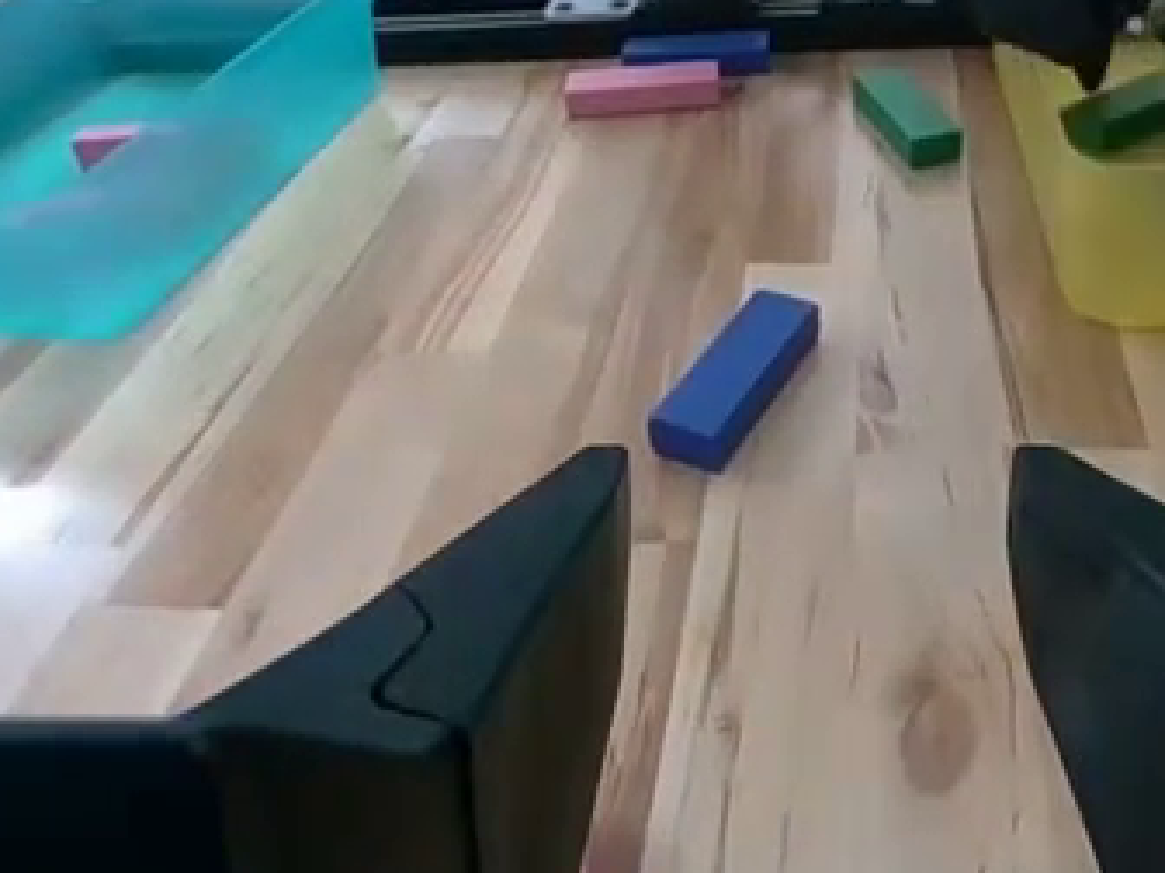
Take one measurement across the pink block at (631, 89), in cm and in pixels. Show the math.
Actual size ~ 7.6 cm
Endpoints: (565, 94), (721, 83)
Apparent size = sqrt((721 - 565)**2 + (94 - 83)**2) = 156 px
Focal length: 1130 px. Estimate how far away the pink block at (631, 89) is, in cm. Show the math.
Depth = focal length * actual size / apparent size = 1130 * 7.6 / 156 = 55.1 cm
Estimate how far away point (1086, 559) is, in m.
0.088
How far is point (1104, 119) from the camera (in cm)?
47.7
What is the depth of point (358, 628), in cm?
6.8
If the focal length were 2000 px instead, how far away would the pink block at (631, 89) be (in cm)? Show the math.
Depth = focal length * actual size / apparent size = 2000 * 7.6 / 156 = 97.4 cm
